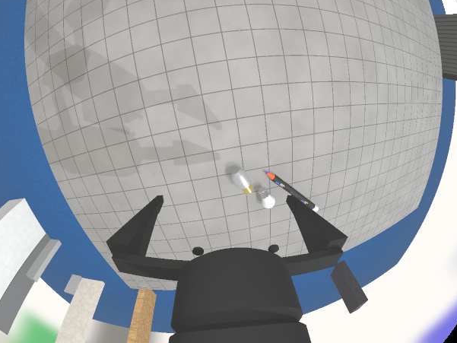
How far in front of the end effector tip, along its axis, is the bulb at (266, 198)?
0.075m
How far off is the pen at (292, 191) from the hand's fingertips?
0.139m
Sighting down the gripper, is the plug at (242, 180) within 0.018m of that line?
No
